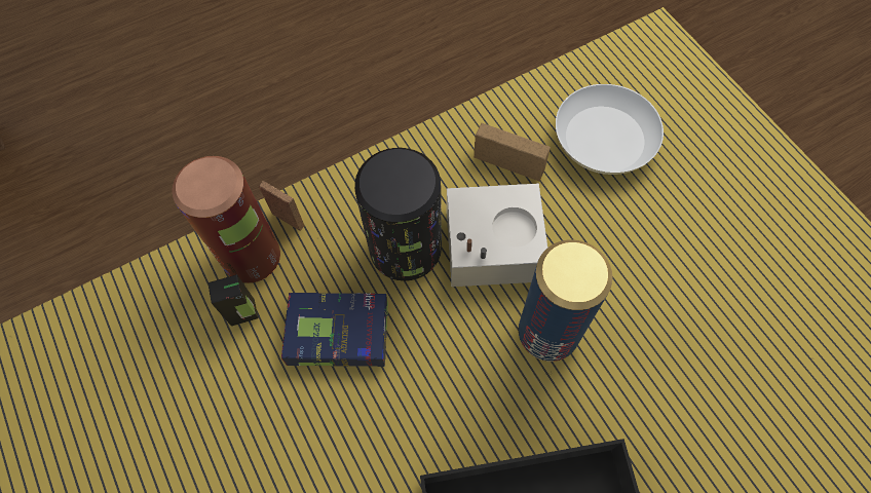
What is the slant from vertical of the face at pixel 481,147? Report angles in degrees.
0
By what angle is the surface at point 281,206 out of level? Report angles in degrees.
90
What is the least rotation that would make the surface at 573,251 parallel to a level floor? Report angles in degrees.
0
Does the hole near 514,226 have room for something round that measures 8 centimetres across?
nope
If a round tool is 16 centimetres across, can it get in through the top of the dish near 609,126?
nope
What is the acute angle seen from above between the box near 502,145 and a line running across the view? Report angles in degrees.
24
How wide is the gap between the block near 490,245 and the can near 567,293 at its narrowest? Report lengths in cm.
2
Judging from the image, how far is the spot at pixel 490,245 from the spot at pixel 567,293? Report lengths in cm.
13
